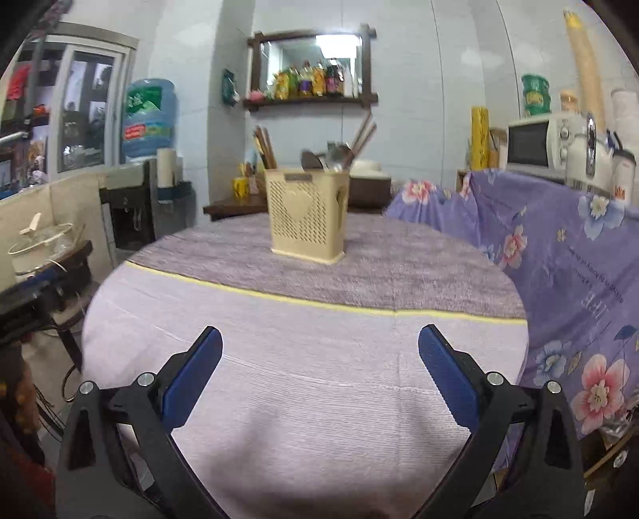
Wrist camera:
How far is the spot at x=370, y=457 from where the picture was taken? -> Maybe 11.7 cm.
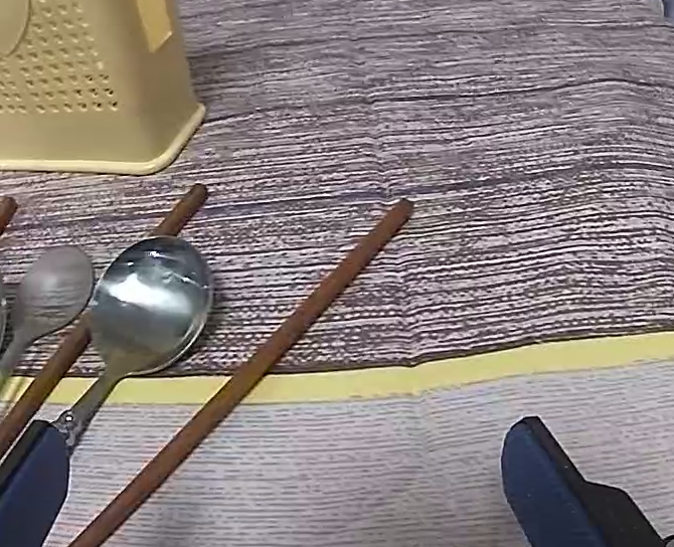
How far is the spot at x=506, y=237 from where the picture was taken? -> Maybe 22.3 cm.
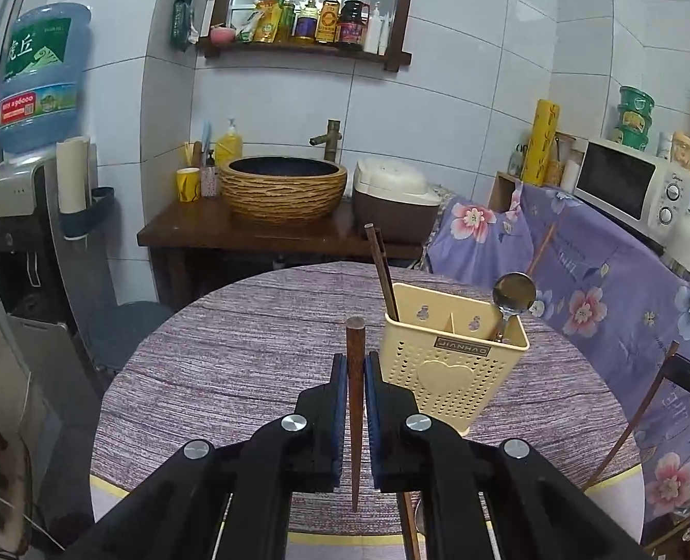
How far is the spot at x=147, y=121 from where the picture was taken? -> Maybe 66.4 cm.
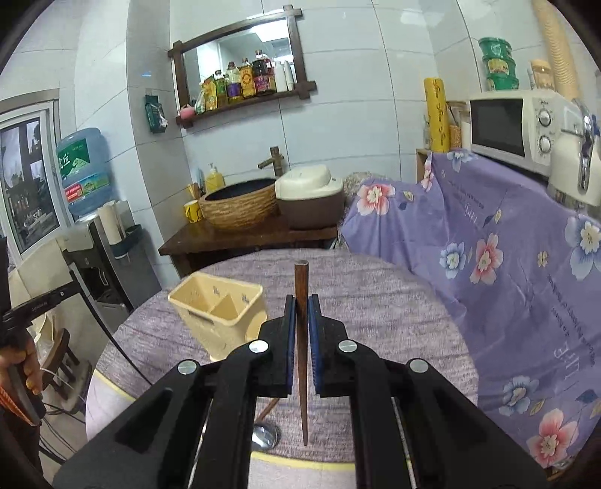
How far is the spot at x=425, y=341 from where the picture was taken? -> Maybe 32.2 cm.
